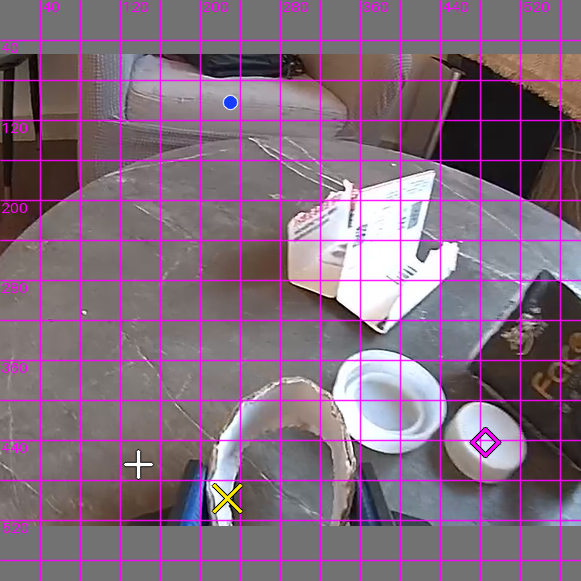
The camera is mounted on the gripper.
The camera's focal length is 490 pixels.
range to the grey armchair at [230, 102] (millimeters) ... 966
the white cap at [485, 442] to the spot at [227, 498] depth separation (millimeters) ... 46
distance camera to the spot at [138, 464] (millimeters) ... 137
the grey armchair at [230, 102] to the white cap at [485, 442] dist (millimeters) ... 943
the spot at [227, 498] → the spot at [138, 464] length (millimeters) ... 39
